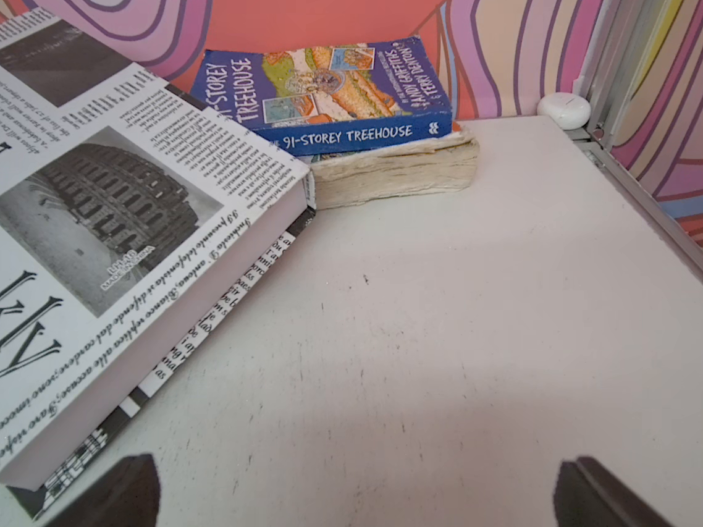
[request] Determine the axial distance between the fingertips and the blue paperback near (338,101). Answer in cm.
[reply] 27.1 centimeters.
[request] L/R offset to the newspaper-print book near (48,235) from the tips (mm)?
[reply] Looks like 150 millimeters left.
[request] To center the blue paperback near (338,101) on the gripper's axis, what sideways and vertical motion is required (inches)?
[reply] It's 0.9 inches left and 1.5 inches up.
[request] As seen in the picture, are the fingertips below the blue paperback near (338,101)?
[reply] Yes.
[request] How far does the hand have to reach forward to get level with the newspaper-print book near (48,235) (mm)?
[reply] The newspaper-print book near (48,235) is 112 millimeters ahead.
